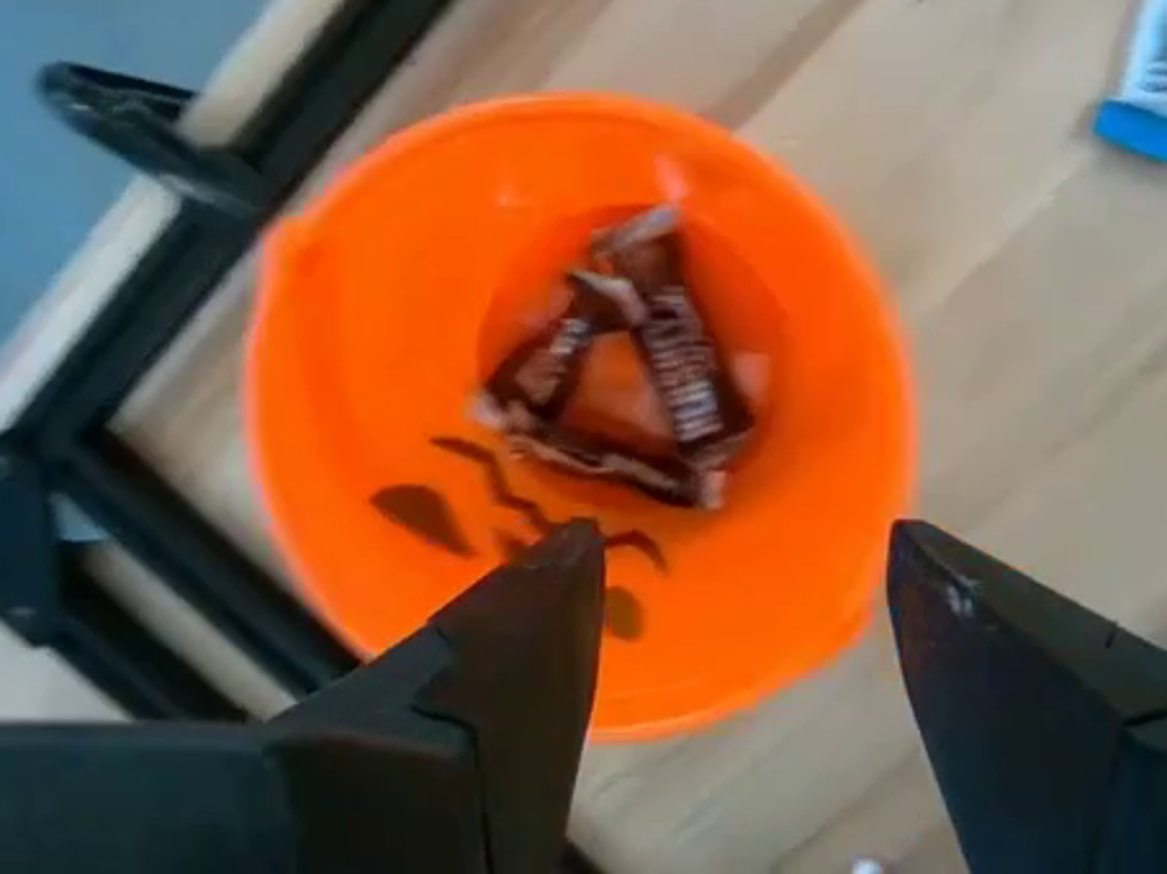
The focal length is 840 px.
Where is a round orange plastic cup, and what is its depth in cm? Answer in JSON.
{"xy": [420, 260], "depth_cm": 21.8}
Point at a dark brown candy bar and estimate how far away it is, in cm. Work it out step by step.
Location: (636, 248)
Opposite edges: (631, 220), (720, 464)
Span in pixels = sqrt((720 - 631)^2 + (464 - 220)^2) = 260 px
Actual span: about 8.6 cm
Depth = focal length * actual span / span in pixels = 840 * 8.6 / 260 = 27.8 cm
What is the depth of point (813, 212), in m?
0.163
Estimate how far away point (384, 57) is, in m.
0.271
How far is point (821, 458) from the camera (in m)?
0.233
